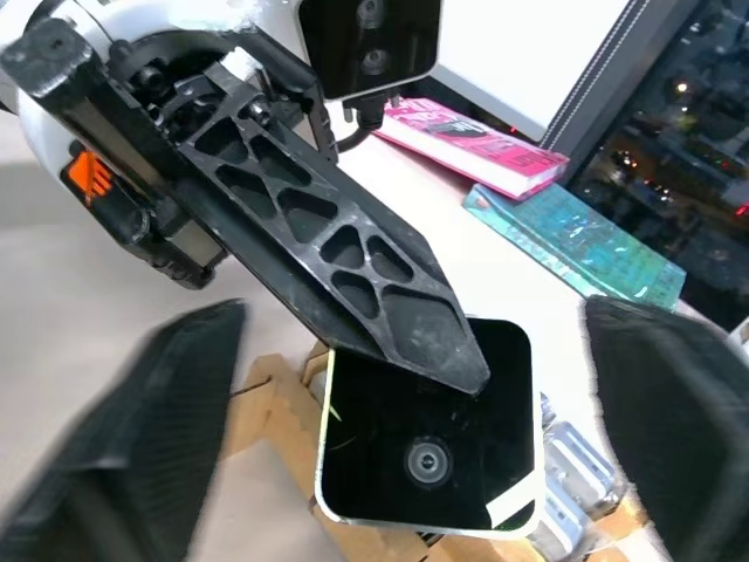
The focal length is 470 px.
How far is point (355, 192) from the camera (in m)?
0.098
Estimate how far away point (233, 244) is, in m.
0.094
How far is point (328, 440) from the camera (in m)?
0.097
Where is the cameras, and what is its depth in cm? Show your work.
Position in the image: (428, 451)
Edge pixels: (323, 413), (540, 434)
Apparent span = sqrt((540 - 323)^2 + (434 - 413)^2) = 218 px
True span: about 4.5 cm
Distance from the camera = focal length * true span / apparent span = 470 * 4.5 / 218 = 9.7 cm
